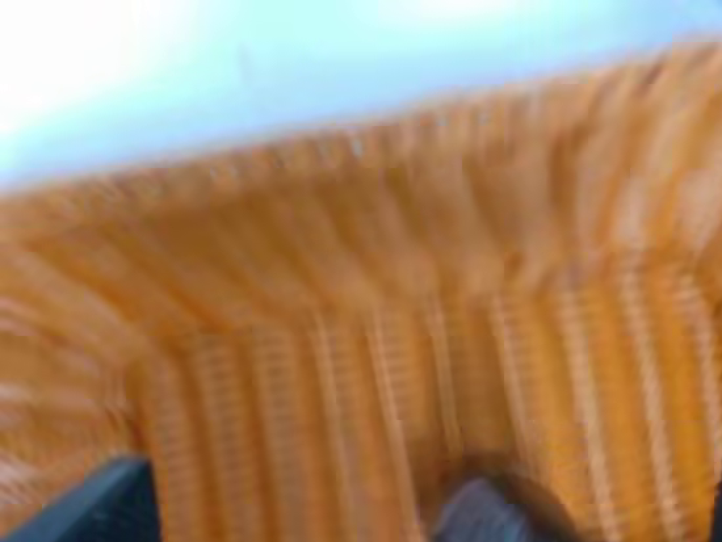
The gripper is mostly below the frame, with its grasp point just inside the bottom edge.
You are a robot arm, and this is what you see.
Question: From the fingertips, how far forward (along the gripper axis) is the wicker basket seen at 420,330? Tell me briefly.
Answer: Something like 167 millimeters.

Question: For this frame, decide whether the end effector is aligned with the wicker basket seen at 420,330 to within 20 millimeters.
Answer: nope

